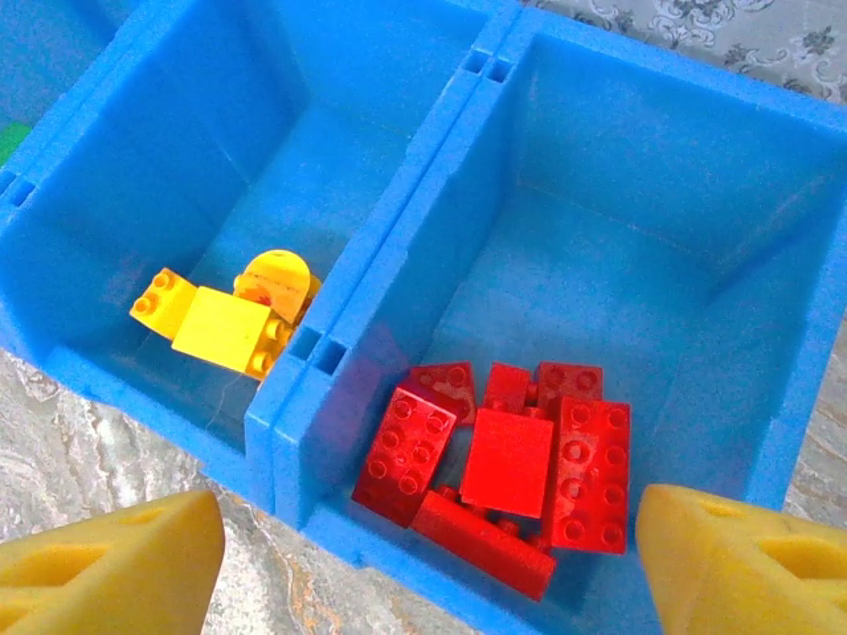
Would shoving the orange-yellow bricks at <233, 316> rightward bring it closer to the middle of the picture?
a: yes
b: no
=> a
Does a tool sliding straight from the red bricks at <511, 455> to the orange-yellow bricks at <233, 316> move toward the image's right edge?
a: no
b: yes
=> a
